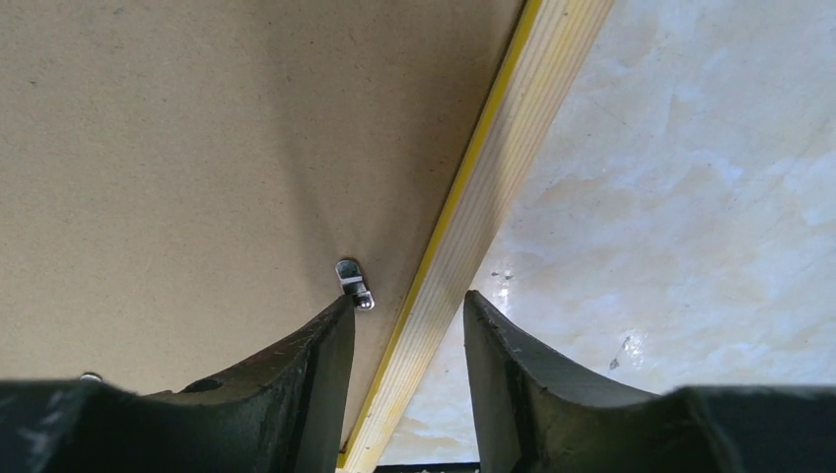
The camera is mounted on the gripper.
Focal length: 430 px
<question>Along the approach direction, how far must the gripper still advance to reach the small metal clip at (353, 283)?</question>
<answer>0.7 cm.</answer>
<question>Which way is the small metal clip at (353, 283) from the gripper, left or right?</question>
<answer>Left.</answer>
